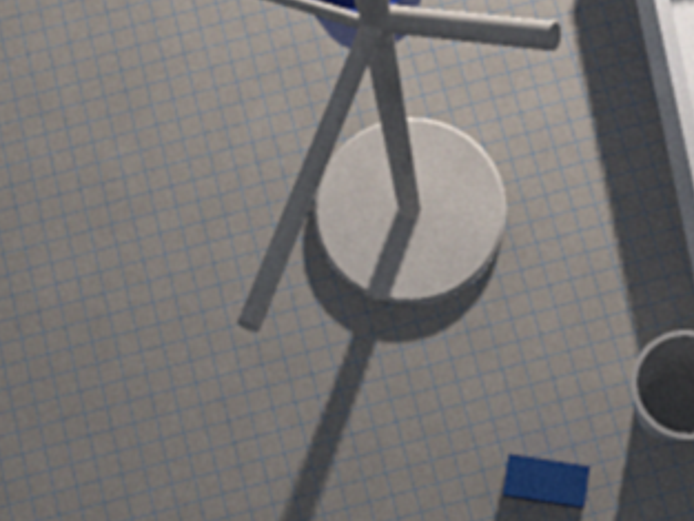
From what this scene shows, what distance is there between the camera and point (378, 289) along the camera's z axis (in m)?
1.124

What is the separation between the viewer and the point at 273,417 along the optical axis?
1123 mm

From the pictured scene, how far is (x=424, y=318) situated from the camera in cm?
113.1

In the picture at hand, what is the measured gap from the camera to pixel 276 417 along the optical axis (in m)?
1.123

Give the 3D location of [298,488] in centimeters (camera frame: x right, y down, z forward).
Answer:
(-3.3, 15.7, 111.0)

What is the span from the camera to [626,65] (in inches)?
45.74

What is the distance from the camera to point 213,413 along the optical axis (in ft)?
3.699

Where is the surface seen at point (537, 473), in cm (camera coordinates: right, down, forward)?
(12.8, 14.3, 107.6)

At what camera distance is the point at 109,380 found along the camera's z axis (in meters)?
1.140

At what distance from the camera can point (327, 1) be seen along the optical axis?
3.111ft

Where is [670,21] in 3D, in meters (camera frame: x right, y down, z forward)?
(0.220, -0.163, 1.088)

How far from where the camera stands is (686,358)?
1.061 m
